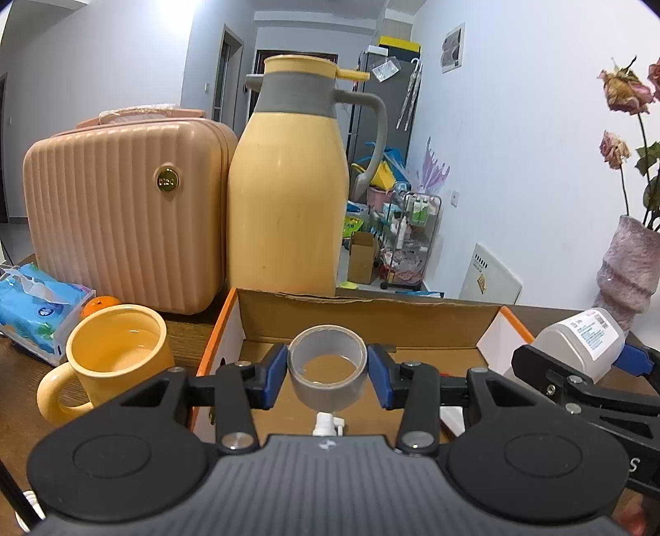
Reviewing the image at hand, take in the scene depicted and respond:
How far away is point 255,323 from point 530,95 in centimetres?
132.4

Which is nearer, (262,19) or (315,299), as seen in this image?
(315,299)

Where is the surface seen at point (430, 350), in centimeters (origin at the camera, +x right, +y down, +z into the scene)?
(12.7, 9.4, 36.5)

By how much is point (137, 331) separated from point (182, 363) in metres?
0.067

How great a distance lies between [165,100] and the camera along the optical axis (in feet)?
6.422

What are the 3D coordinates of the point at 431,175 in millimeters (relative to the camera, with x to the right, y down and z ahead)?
(731, -709, 2034)

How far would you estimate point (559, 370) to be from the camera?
10.9cm

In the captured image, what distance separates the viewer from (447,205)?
174.9cm

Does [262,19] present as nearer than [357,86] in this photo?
No

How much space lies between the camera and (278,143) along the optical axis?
10.95 inches

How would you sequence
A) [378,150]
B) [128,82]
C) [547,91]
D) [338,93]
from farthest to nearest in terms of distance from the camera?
[128,82] → [547,91] → [378,150] → [338,93]

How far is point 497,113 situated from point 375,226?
140.6 cm

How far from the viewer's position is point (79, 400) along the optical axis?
0.692ft

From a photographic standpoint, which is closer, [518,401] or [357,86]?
[518,401]

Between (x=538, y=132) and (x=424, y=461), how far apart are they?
4.232ft

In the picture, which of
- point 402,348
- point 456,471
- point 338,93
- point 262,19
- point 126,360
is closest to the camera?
point 456,471

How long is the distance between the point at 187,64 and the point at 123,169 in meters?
2.460

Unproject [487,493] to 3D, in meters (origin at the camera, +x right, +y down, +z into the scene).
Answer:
(0.028, 0.039, 0.039)

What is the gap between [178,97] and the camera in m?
1.957

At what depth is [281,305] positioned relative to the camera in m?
0.324

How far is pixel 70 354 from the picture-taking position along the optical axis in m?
0.174

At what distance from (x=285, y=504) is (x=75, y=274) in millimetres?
426

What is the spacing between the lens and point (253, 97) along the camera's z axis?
3907mm
